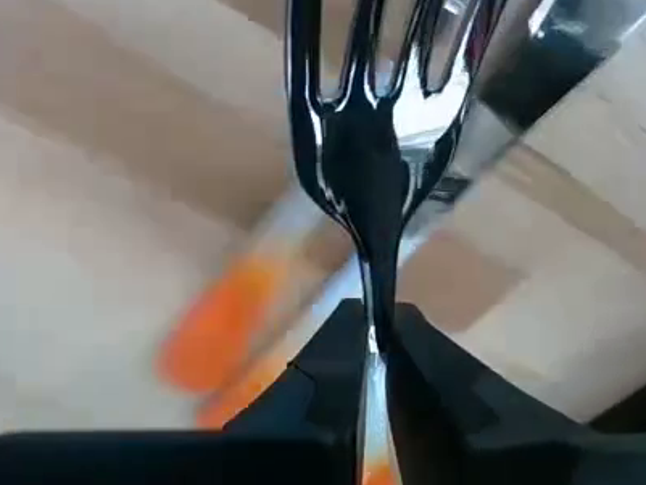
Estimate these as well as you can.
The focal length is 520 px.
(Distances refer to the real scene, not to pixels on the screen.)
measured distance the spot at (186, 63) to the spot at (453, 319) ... 0.09 m.
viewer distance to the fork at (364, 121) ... 0.09 m.
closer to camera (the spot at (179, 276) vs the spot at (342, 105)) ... The spot at (342, 105).
